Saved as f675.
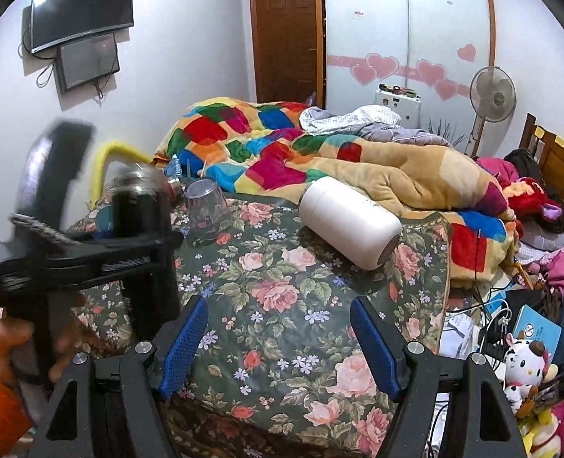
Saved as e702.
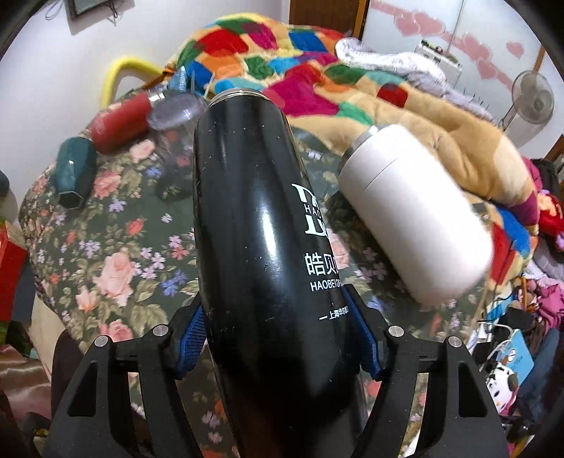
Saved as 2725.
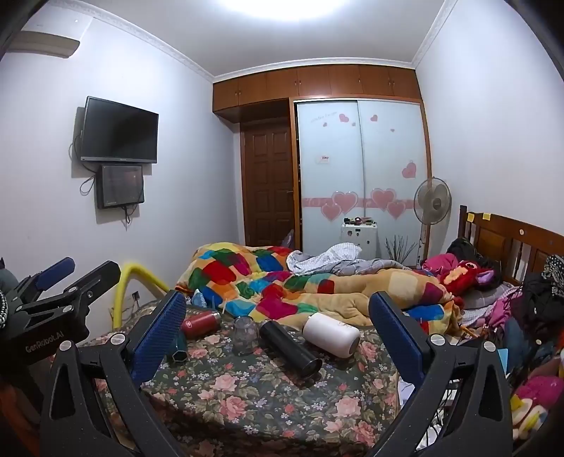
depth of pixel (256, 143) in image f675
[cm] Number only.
87.2
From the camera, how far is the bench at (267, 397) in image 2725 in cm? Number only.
35.9
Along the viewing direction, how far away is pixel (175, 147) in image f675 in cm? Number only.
78.7
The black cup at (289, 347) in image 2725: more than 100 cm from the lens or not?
No
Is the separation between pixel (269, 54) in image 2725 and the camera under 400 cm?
Yes
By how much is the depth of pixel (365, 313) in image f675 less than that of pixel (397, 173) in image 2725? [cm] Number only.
190.6
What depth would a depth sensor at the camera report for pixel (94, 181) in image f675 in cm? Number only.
104.6
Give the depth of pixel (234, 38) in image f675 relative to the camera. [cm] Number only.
197.8
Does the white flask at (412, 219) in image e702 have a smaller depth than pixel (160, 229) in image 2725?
Yes
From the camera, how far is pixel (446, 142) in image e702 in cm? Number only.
32.9
